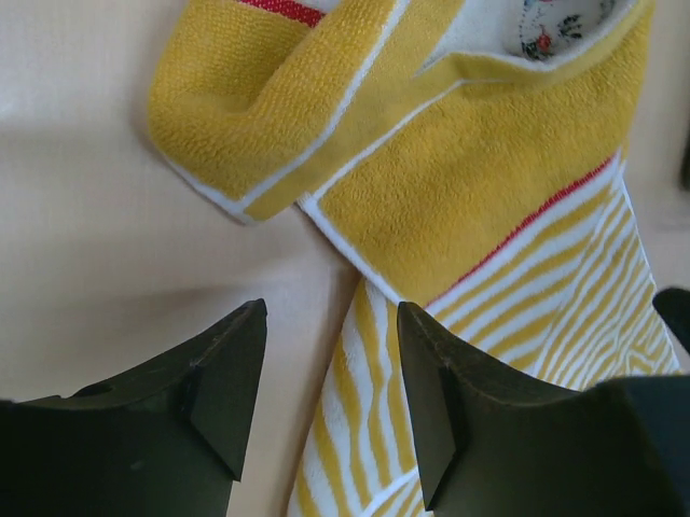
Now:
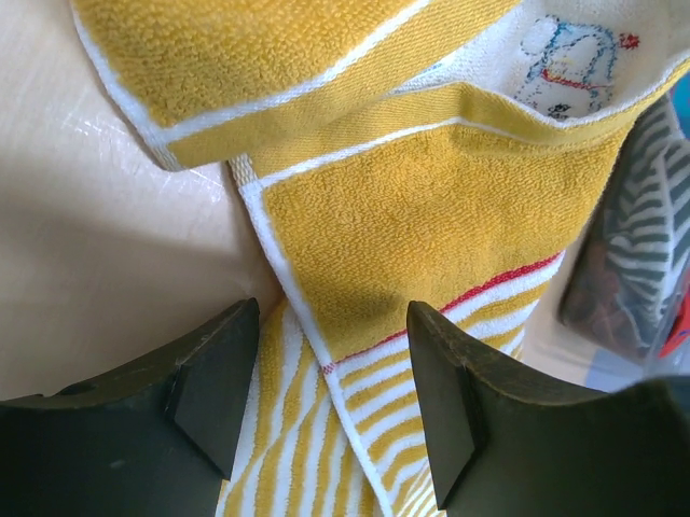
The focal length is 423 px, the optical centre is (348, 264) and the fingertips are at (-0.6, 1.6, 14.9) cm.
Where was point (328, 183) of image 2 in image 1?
[367, 175]
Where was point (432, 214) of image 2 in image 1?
[466, 168]
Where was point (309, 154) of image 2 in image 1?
[344, 160]
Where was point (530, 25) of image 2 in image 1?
out of view
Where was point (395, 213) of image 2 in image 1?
[432, 179]
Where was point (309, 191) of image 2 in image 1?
[354, 187]
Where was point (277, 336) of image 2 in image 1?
[365, 303]
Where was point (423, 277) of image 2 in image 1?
[472, 224]
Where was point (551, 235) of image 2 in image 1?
[594, 145]
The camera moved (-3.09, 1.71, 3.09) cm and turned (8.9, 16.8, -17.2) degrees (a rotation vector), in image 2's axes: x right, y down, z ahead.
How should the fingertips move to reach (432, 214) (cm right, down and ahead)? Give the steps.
Same point in image 1: (466, 168)
Lens distortion: small
Without the rotation = (466, 168) rotated by (-8.9, -16.8, 17.2) degrees = (352, 256)
Parallax in x = 352 - 432 = -80 px
Pixels from centre = 352 - 348 = 4 px
Depth = (focal length * move right - pixels from centre * move ahead) / parallax = (423 * (-3.09) - 4 * 3.09) / (-80) = (-1307.07 - 12.36) / (-80) = -1319.43 / (-80) = 16.5 cm
Right of the camera = (x - centre x) * depth / focal length = (432 - 348) * 16.5 / 423 = 3.3 cm
Down from the camera = (y - centre y) * depth / focal length = (214 - 264) * 16.5 / 423 = -2.0 cm
Offset = (right, down, depth) - fingertips = (3.3, -2.0, 16.5) - (-0.6, 1.6, 14.9) = (3.9, -3.6, 1.6) cm
If I closed now, would that point be between the fingertips? no
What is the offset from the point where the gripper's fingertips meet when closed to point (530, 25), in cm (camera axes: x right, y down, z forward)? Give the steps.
Same point in image 1: out of view, so can't triangulate
Depth by eye ~ 14.9 cm
Right of the camera ~ 6.5 cm
Down from the camera ~ -8.6 cm
Offset = (right, down, depth) - fingertips = (6.5, -8.6, 14.9) - (-0.6, 1.6, 14.9) = (7.1, -10.2, 0.0) cm
If I closed now, would that point be between the fingertips? no
